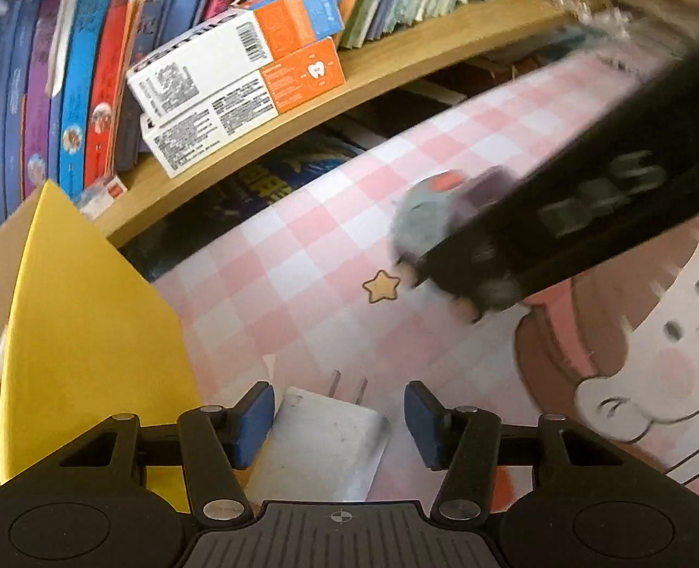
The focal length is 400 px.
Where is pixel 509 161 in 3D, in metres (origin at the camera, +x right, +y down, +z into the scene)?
(0.104, -0.080, 0.239)

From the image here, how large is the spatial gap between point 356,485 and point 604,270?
15.8 centimetres

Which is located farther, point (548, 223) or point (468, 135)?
point (468, 135)

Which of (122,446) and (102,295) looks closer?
(122,446)

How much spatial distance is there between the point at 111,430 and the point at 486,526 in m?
0.086

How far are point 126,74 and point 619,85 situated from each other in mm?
398

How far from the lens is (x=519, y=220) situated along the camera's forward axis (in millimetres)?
66

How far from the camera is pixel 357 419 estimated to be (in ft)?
0.448

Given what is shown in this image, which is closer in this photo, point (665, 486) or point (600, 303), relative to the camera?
point (665, 486)

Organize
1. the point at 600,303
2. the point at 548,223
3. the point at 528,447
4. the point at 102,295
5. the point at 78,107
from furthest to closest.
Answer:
the point at 78,107
the point at 600,303
the point at 102,295
the point at 528,447
the point at 548,223

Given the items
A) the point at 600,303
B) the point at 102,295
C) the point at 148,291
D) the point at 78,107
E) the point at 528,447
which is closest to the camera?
the point at 528,447

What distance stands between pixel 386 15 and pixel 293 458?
34.5 cm

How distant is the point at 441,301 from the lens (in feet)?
0.636

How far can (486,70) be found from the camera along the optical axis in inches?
16.18

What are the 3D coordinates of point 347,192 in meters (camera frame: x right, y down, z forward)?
(-0.001, -0.059, 0.258)

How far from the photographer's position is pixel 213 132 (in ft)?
0.818

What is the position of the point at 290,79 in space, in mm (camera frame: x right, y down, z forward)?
(-40, -141, 251)

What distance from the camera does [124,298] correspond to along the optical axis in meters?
0.171

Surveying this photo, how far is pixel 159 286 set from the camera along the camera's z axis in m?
0.256

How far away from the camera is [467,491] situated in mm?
65

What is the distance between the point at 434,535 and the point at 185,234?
0.346 meters

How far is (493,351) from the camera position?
0.172 m

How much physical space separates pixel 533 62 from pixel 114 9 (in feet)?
1.440
